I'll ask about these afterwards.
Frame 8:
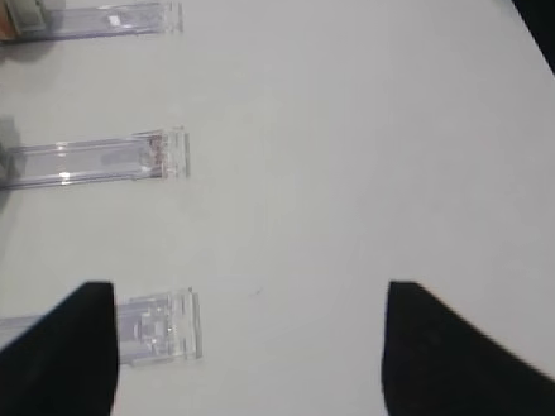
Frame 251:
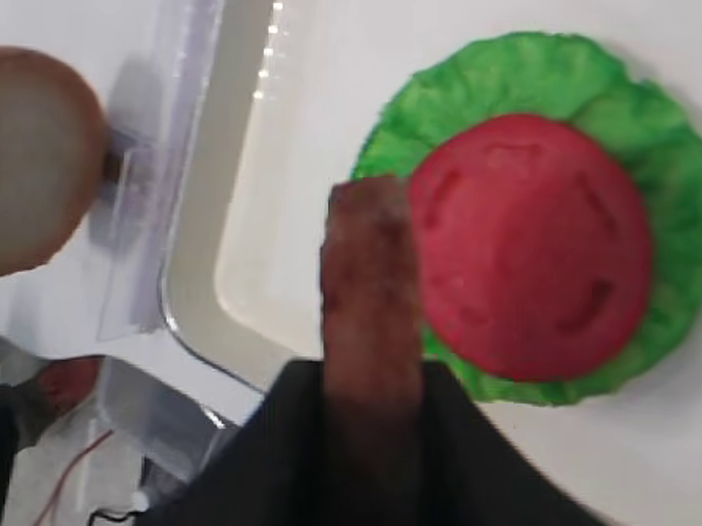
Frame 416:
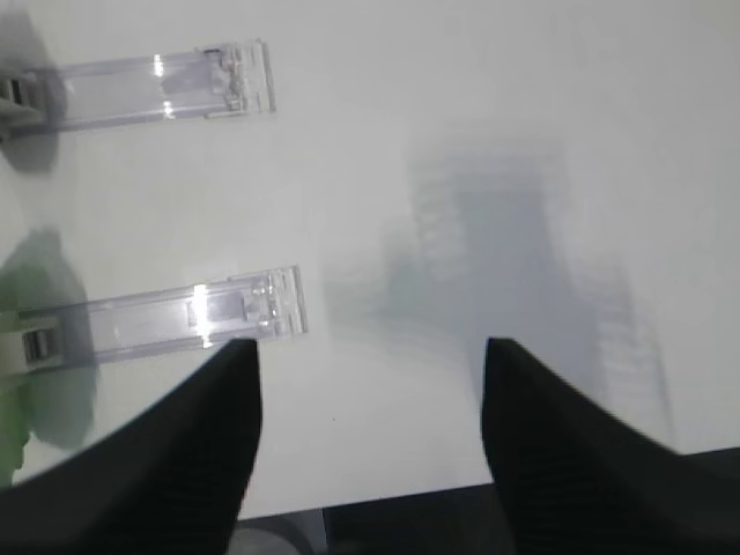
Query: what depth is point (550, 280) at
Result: Roughly 32.0 cm.
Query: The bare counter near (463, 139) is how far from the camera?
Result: Roughly 31.4 cm.
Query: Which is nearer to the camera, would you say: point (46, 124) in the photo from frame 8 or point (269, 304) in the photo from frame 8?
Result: Point (269, 304) in the photo from frame 8.
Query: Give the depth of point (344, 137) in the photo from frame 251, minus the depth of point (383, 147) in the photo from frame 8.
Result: -12.6 cm.
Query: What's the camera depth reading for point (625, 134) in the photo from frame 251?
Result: Roughly 22.9 cm.
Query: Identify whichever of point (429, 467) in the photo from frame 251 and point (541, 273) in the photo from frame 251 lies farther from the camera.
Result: Point (541, 273) in the photo from frame 251.
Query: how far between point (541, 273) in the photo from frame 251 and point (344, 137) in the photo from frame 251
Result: Roughly 10.0 cm.
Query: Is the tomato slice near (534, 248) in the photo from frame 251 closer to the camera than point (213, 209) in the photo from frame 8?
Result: Yes.
